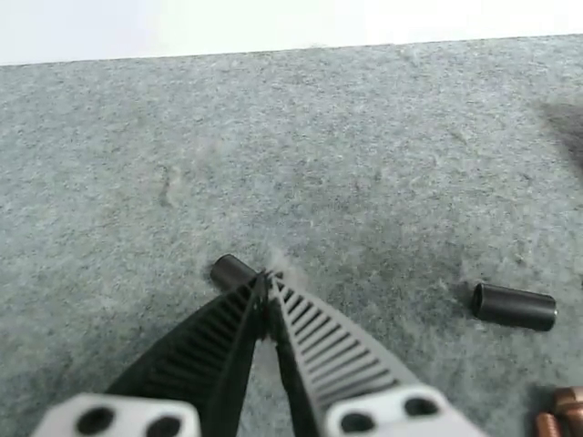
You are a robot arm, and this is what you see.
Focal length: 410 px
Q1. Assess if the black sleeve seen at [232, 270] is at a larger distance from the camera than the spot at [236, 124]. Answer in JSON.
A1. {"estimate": false}

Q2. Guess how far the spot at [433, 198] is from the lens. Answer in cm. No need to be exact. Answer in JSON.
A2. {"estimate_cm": 26}

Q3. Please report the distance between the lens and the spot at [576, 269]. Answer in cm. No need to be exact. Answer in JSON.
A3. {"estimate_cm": 22}

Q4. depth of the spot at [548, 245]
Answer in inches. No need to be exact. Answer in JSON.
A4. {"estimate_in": 9}

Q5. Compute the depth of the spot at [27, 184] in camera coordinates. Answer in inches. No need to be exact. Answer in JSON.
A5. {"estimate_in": 11}

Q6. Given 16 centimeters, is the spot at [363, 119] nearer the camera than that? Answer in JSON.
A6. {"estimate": false}

